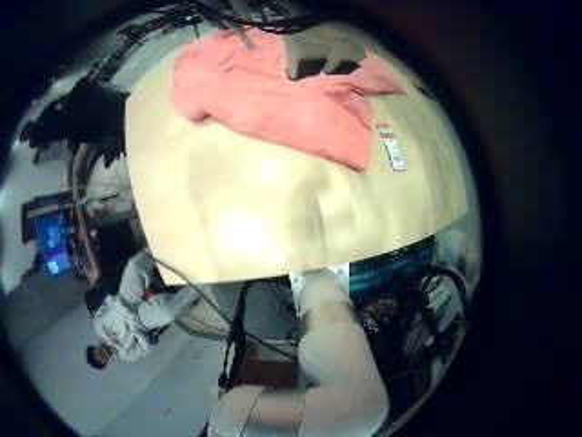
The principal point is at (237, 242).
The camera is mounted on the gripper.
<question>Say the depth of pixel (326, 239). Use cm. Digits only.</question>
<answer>21.3</answer>
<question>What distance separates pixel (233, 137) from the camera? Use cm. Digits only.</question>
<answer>21.3</answer>
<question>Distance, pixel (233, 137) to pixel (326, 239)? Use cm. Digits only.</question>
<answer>25.0</answer>
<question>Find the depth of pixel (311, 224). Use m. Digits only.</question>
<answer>0.215</answer>
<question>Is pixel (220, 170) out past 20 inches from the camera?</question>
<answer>no</answer>
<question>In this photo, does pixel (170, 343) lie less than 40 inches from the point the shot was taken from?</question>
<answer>no</answer>
